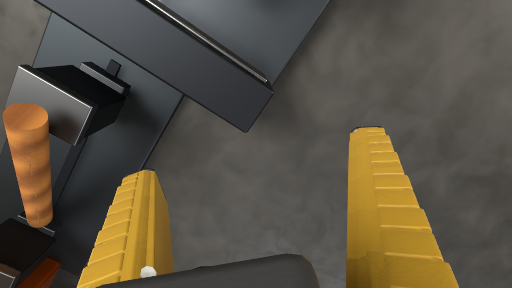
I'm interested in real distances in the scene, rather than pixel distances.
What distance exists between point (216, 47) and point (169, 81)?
4.9 cm

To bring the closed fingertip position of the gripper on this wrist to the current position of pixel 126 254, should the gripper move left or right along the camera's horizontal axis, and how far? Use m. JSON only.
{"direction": "left", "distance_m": 0.043}

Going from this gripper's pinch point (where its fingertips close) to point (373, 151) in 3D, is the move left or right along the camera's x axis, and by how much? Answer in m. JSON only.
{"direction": "right", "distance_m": 0.056}

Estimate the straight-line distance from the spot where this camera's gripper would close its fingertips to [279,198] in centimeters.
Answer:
20.6

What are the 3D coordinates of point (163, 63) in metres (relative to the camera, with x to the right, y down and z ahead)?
(-0.076, -0.066, 0.215)

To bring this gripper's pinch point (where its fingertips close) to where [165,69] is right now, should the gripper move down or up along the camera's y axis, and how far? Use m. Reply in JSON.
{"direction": "up", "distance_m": 0.077}

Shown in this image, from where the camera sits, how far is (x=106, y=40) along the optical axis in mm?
208

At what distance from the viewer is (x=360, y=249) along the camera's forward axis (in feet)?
0.240

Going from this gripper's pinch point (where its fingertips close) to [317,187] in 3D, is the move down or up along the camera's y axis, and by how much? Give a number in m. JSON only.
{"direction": "down", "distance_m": 0.044}

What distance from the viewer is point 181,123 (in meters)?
0.325

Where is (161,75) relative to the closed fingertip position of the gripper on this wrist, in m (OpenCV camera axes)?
(-0.078, -0.072, 0.049)

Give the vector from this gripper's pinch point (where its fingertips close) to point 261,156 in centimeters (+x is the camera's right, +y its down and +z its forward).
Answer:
(0.8, 0.1, 17.2)

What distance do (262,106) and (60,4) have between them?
17.4 centimetres

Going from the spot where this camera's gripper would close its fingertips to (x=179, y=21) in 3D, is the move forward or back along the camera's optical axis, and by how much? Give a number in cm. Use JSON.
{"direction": "forward", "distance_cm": 4.4}

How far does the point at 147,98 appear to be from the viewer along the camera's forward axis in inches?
12.07

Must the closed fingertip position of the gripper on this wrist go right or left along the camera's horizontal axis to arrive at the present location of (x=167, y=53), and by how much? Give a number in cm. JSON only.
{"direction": "left", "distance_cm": 7.1}

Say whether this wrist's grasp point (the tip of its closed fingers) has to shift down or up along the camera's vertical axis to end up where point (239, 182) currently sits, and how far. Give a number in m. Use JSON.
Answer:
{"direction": "down", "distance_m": 0.037}

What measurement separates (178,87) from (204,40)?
4.5 centimetres

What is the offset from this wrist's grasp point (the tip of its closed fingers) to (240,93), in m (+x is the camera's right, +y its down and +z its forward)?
(-0.012, -0.058, 0.054)

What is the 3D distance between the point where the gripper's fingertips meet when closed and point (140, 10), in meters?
0.151
